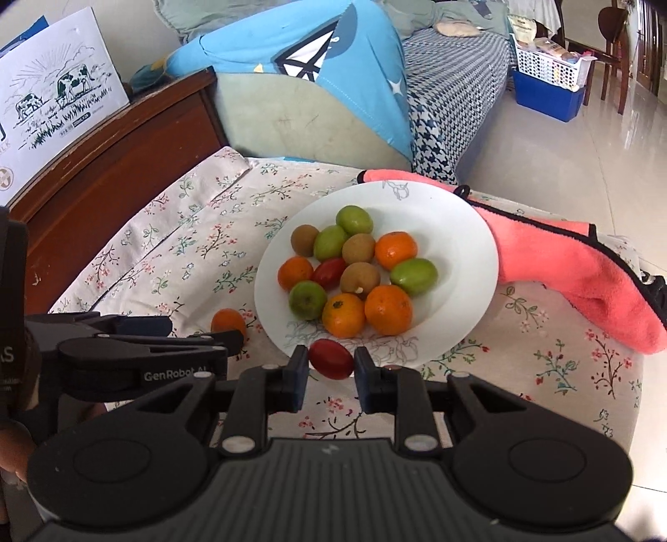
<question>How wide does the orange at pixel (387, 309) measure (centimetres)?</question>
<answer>3.2 centimetres</answer>
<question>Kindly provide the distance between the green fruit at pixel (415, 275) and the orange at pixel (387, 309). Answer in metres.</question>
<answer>0.035 metres</answer>
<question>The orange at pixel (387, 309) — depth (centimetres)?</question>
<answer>20.1 centimetres</answer>
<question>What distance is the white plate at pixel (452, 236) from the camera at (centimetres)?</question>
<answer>25.1 centimetres</answer>
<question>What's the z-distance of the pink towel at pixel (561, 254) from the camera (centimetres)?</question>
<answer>18.9 centimetres</answer>
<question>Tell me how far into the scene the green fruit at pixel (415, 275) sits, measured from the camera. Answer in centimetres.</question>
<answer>21.4 centimetres</answer>
